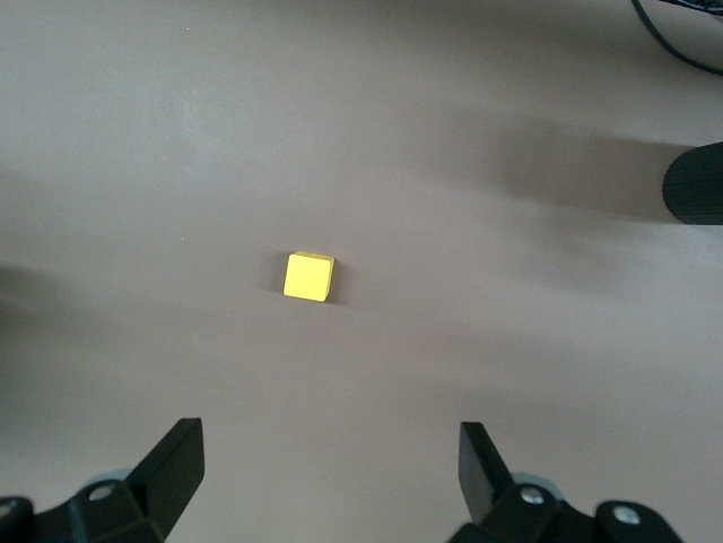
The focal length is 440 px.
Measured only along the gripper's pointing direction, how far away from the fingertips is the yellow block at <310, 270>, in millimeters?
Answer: 355
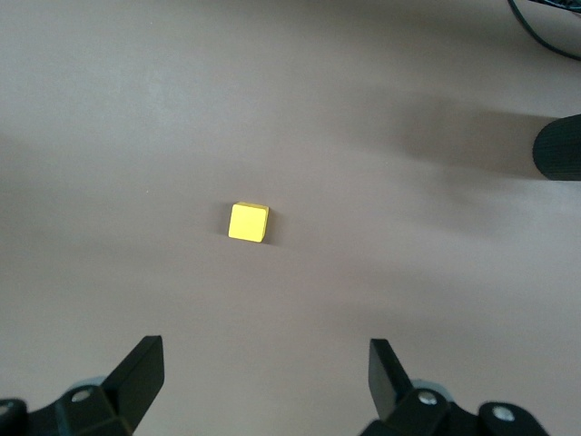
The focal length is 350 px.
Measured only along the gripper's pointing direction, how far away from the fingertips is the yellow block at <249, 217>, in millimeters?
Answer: 355
